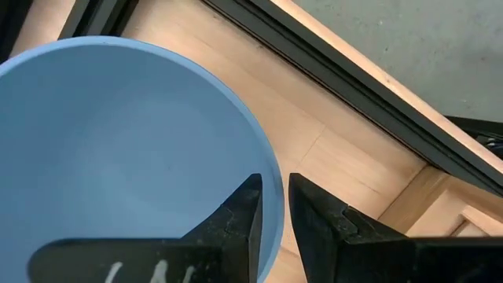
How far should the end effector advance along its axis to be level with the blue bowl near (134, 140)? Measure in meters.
0.054 meters
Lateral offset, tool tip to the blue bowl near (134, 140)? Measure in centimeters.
8.6 centimeters to the left
